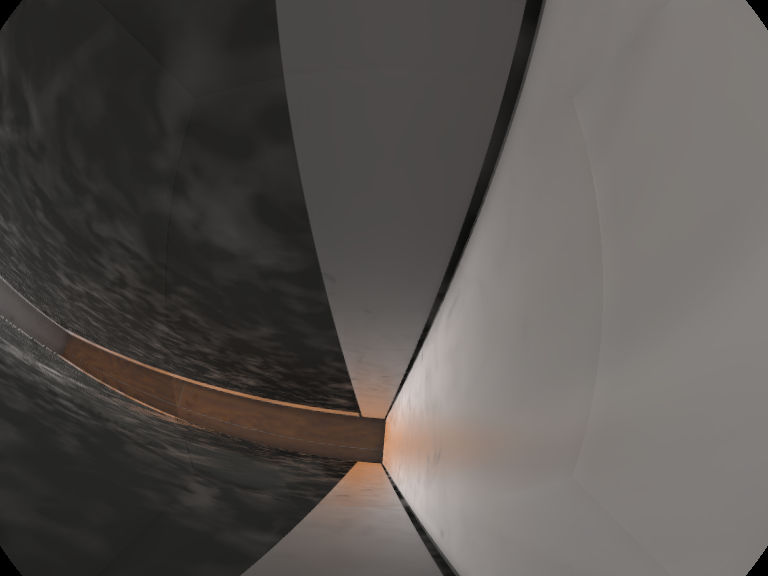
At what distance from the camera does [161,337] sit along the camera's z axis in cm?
28.3

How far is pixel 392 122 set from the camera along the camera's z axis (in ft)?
0.22

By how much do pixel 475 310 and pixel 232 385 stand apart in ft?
1.93

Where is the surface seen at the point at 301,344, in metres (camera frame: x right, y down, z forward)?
(-0.068, 0.047, 0.221)

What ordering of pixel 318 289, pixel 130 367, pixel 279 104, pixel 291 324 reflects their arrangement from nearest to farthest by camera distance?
pixel 279 104, pixel 318 289, pixel 291 324, pixel 130 367

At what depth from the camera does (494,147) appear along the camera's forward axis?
6.9 cm

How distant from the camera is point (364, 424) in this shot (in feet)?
2.15

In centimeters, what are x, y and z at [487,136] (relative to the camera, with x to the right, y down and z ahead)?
(2.9, -4.3, 6.7)

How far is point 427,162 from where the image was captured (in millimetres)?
77

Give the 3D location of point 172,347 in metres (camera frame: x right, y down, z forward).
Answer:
(-0.307, 0.086, 0.317)

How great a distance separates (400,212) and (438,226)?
0.01 meters

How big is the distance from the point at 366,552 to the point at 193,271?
0.548 ft

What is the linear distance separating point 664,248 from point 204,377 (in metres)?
0.67

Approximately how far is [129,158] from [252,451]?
0.46 metres

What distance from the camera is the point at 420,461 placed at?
144 millimetres

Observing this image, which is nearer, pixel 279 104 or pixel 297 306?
pixel 279 104

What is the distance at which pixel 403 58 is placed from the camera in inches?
2.00

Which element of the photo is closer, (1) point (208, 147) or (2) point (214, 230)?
(1) point (208, 147)

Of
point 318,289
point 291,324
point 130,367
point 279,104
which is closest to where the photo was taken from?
point 279,104

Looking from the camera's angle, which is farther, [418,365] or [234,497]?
[418,365]

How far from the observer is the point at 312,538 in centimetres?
7.9

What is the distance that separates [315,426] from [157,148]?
28.05 inches

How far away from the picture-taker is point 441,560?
0.06m
